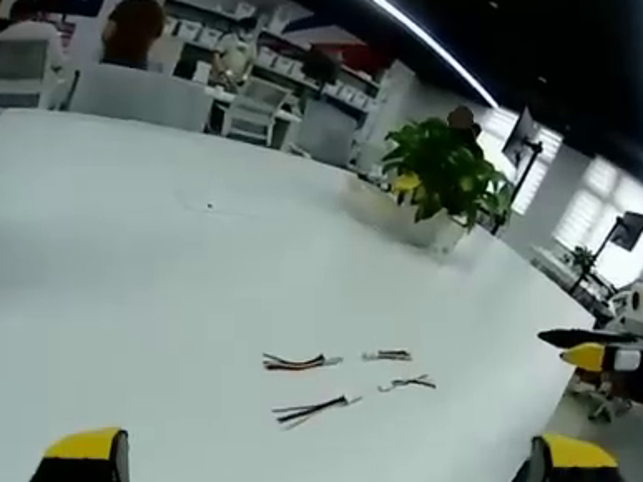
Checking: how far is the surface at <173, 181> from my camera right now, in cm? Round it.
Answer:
63 cm
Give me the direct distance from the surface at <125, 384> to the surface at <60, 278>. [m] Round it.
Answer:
0.15 m
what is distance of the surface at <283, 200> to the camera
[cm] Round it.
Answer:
79 cm
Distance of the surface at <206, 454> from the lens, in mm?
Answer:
206 mm
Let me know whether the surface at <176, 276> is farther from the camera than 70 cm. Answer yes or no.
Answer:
no
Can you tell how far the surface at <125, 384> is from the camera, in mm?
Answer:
227 mm
